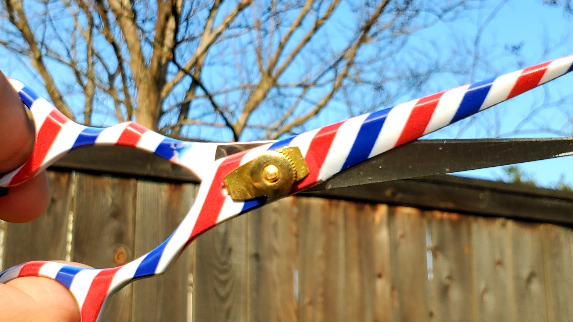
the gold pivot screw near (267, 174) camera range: 23.4cm
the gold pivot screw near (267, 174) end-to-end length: 1.9cm
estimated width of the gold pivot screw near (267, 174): 1.1cm
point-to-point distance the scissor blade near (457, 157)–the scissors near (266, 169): 6.1cm
